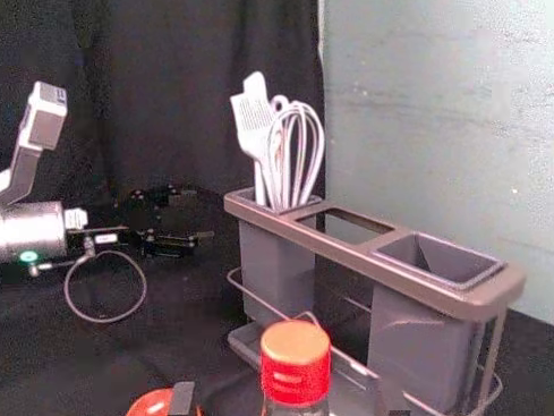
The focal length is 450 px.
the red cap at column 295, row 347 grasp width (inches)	1.1
